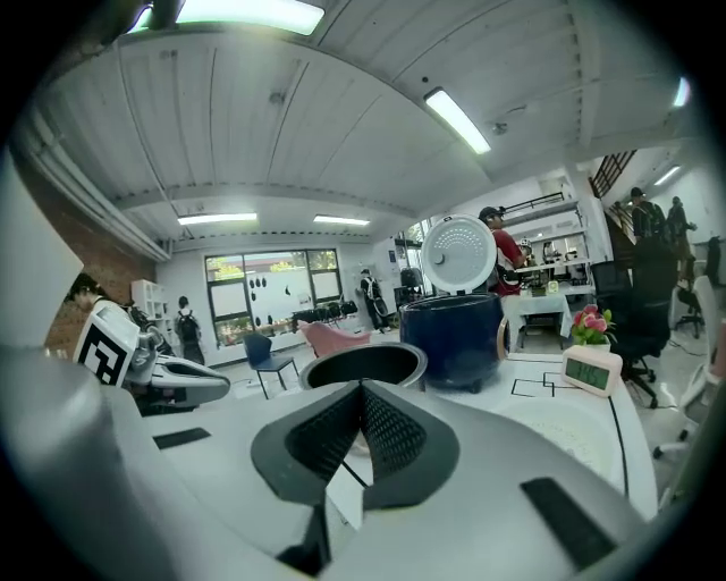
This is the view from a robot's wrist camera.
<question>distance camera the point at (296, 196)
A. 3.8 m
B. 1.5 m
C. 0.9 m
D. 2.4 m</question>
<answer>D</answer>
<question>Say the depth of the point at (231, 192).
A. 2.6 m
B. 3.8 m
C. 1.8 m</question>
<answer>C</answer>
<question>Which one is closer up, the point at (491, 234) or the point at (420, 145)?
A. the point at (420, 145)
B. the point at (491, 234)</question>
<answer>B</answer>
<question>Give me the depth of the point at (297, 353).
A. 3.5 m
B. 0.4 m
C. 1.7 m
D. 0.9 m</question>
<answer>A</answer>
<question>camera to the point at (293, 202) distance pls
A. 2.5 m
B. 4.1 m</question>
<answer>A</answer>
<question>From where this photo was taken, how far away is the point at (332, 211)?
A. 2.2 m
B. 4.7 m
C. 3.2 m</question>
<answer>C</answer>
<question>Length of the straight line joining the point at (231, 192) and the point at (491, 234)?
A. 11.6 m
B. 5.8 m
C. 2.9 m
D. 1.4 m</question>
<answer>C</answer>
